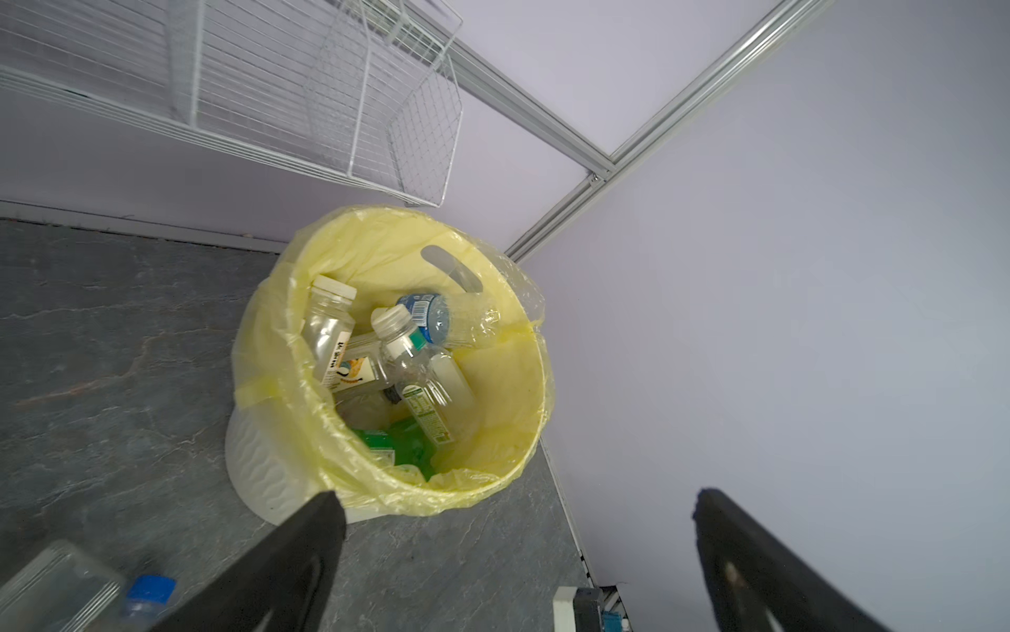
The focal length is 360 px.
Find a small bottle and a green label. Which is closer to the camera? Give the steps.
Small bottle: pixel (327, 327), depth ≈ 34.0 cm
Green label: pixel (415, 396), depth ≈ 39.1 cm
Comparison: 34.0 < 39.1
Closer to the camera: small bottle
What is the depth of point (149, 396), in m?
0.392
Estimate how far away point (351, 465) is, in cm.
22.3
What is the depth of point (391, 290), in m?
0.441
